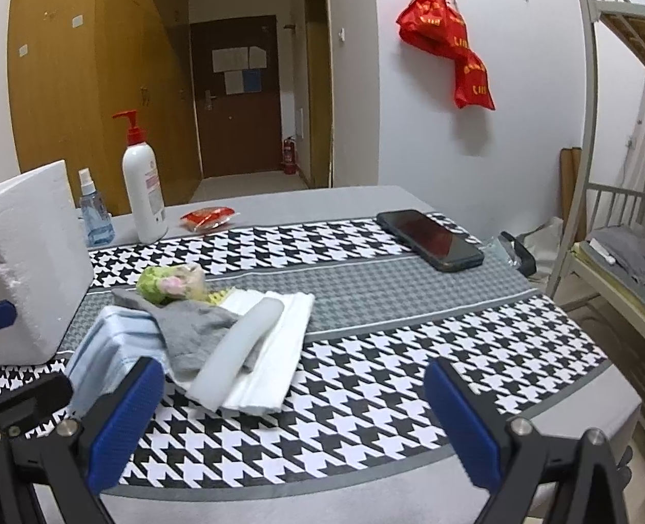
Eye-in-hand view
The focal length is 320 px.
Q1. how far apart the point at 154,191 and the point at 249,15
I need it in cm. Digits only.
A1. 381.2

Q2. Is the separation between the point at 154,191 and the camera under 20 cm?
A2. no

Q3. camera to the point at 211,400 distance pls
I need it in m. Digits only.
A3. 0.174

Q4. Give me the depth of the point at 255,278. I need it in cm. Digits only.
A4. 33.3

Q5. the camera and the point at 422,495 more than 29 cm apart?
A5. no

